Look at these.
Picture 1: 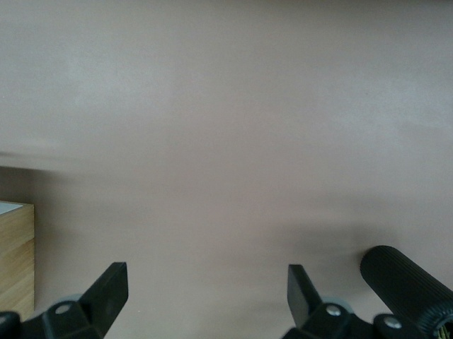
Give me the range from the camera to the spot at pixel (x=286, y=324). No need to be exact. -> About 607 mm.
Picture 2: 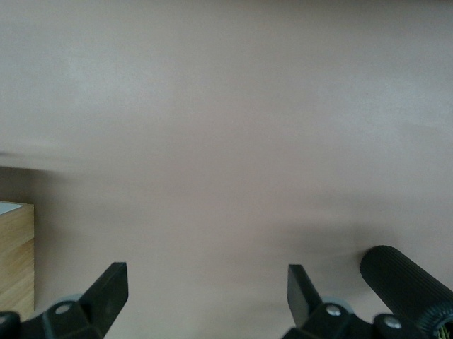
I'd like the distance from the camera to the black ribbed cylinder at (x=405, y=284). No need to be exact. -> About 452 mm.
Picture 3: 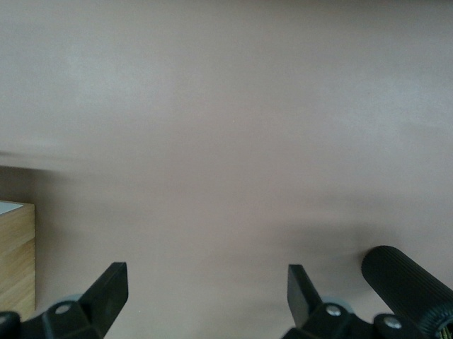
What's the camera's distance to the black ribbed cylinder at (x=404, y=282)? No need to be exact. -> About 457 mm.
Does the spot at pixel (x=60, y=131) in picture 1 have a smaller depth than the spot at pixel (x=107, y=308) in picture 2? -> No.
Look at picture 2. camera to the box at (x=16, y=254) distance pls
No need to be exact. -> About 532 mm.
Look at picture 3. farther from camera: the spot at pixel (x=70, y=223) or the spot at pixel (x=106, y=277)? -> The spot at pixel (x=70, y=223).
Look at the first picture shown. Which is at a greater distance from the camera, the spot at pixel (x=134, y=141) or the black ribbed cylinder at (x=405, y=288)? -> The spot at pixel (x=134, y=141).
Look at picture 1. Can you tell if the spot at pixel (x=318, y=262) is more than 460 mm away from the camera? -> Yes.
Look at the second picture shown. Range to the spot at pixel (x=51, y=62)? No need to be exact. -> About 521 mm.
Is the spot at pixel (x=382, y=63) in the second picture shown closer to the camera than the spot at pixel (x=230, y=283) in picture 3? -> Yes.
